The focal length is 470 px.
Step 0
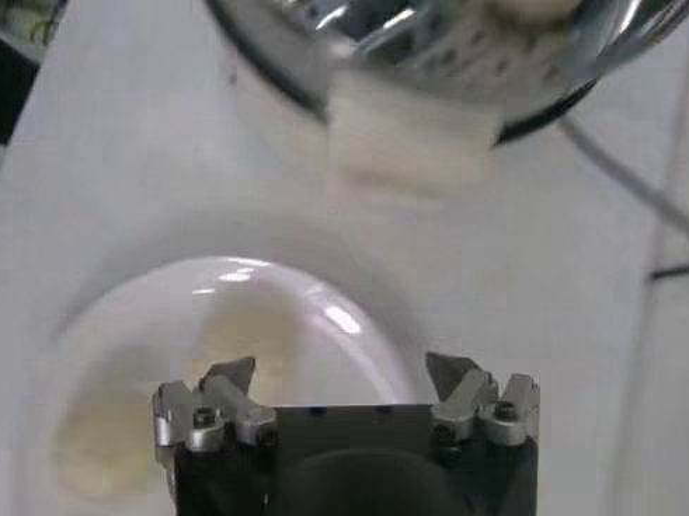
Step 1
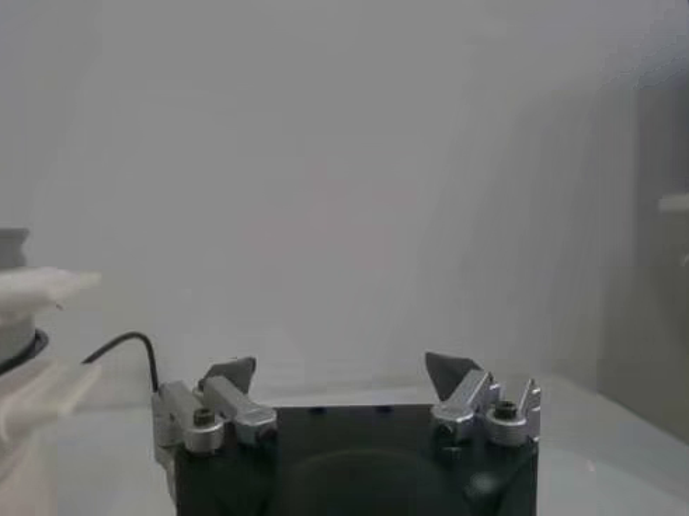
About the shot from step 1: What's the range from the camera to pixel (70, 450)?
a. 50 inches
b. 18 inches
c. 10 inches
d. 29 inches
b

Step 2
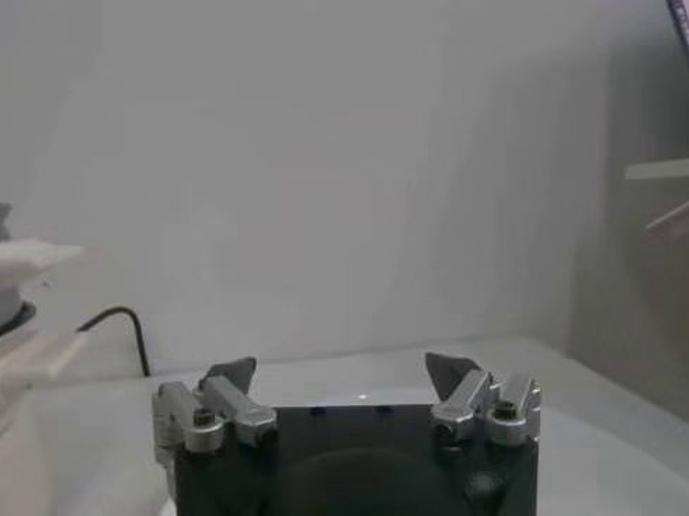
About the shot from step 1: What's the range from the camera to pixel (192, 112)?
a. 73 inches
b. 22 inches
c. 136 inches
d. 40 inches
b

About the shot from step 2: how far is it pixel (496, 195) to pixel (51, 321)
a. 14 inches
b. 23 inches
b

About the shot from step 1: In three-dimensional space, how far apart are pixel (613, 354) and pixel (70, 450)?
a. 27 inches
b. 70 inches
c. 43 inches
a

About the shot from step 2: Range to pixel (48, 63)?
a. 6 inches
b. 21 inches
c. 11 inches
b

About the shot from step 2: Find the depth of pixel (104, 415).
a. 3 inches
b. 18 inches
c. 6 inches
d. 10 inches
b

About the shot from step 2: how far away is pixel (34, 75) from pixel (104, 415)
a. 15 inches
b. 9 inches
a

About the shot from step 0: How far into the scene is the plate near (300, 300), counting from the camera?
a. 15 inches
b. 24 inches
a

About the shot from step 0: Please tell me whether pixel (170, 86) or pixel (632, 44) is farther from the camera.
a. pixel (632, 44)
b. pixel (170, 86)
b

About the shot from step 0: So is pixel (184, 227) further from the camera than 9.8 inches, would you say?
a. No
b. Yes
b

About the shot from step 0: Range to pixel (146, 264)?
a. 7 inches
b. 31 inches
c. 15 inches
c

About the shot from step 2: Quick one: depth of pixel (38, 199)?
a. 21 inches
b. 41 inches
a

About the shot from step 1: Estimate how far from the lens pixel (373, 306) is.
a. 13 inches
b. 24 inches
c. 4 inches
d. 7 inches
b

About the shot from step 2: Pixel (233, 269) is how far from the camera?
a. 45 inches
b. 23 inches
b

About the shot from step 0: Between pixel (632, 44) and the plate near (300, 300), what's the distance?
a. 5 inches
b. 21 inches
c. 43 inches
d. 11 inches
d

